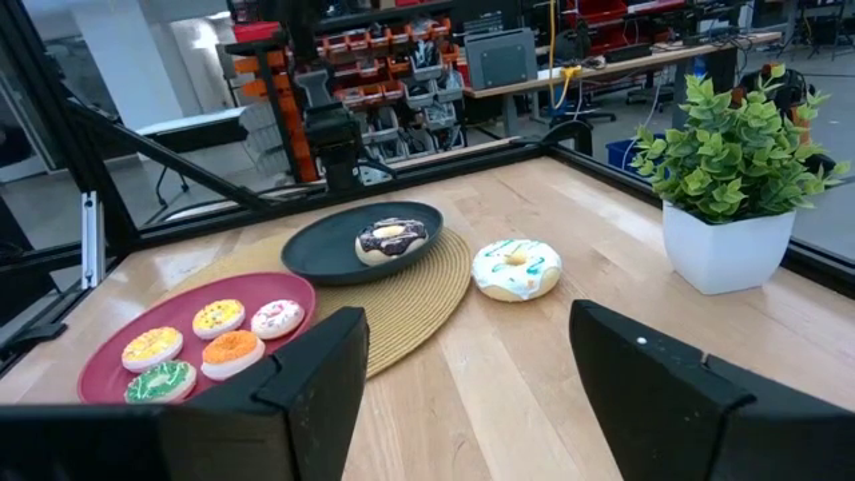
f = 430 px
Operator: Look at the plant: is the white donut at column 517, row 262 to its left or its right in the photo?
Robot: left
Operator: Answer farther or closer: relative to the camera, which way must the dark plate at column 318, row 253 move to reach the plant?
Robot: closer
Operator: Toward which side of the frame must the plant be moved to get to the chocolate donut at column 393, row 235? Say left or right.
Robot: left
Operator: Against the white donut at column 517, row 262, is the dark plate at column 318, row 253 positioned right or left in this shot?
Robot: left
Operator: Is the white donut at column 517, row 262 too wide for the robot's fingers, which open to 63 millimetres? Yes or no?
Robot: Yes.
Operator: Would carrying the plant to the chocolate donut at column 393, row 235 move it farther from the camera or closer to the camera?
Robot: farther
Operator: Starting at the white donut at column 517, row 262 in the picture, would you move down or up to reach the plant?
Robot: up
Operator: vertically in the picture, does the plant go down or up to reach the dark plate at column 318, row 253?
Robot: down
